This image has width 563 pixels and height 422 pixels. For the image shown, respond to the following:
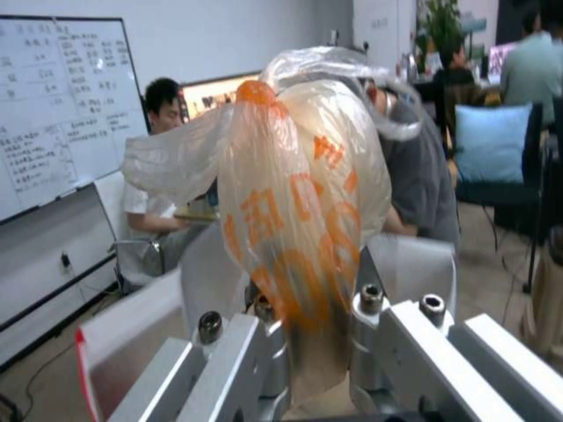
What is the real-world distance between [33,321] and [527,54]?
157.60 inches

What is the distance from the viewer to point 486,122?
2020mm

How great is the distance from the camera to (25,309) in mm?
1961

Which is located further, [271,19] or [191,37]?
[271,19]

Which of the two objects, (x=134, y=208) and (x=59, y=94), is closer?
(x=134, y=208)

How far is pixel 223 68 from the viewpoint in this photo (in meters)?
3.416

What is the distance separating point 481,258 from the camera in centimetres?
217.5

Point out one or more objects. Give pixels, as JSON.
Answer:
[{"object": "knotted clear bag", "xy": [299, 193]}]

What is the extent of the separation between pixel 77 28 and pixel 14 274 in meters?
1.379

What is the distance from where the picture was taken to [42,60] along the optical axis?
6.129ft

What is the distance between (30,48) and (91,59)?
36.4 centimetres

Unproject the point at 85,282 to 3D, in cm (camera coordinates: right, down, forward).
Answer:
(-163.4, 43.6, 235.5)

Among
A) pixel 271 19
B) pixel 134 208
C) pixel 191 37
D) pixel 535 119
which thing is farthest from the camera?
pixel 271 19

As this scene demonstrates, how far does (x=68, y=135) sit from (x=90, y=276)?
0.907 m

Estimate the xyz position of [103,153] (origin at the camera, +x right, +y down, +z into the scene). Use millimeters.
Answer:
(-1395, -350, 2222)

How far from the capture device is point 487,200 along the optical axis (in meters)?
1.892

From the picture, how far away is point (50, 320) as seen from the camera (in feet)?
7.065

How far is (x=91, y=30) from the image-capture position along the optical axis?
212.0cm
